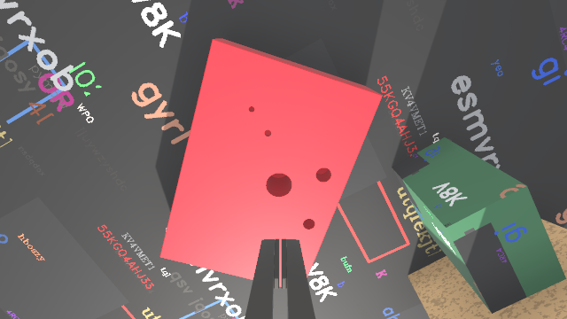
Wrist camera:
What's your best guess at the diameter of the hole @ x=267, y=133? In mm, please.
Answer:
about 5mm
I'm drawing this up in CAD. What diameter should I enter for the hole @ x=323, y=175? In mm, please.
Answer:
about 11mm
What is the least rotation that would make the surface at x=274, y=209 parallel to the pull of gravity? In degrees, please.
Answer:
about 90 degrees
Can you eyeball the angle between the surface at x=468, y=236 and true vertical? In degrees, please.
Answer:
about 90 degrees
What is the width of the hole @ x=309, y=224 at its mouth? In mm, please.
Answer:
about 9mm
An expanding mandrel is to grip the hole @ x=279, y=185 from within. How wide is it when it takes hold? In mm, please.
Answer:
about 19mm
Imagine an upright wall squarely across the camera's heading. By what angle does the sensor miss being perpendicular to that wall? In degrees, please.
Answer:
about 19 degrees
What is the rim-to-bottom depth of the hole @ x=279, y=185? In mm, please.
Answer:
about 37mm
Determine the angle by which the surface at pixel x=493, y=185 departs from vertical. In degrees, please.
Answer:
about 0 degrees
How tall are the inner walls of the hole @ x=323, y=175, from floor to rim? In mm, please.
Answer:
about 16mm
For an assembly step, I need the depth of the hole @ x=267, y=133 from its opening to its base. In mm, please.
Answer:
about 4mm
